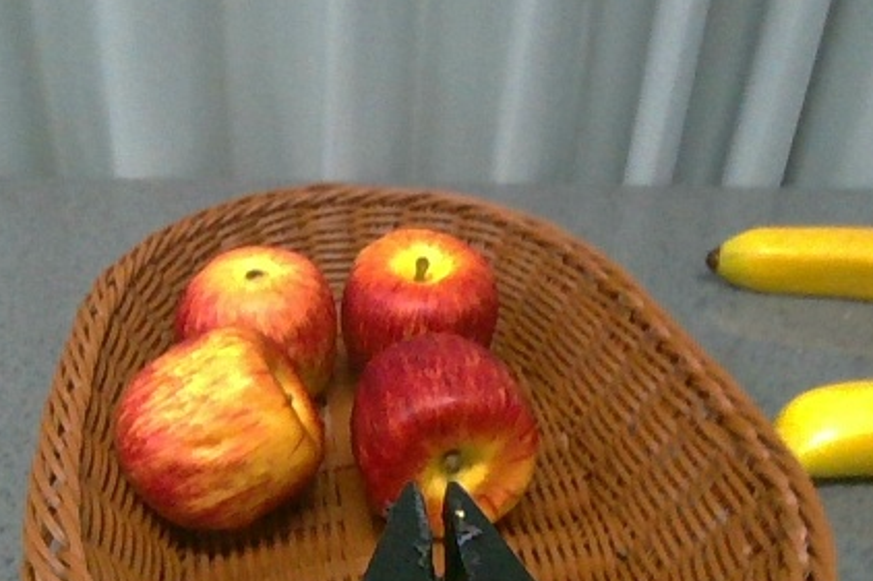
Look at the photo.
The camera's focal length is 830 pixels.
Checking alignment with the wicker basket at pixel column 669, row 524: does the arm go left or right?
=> right
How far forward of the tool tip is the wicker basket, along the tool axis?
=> 133 mm
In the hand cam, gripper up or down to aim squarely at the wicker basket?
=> down
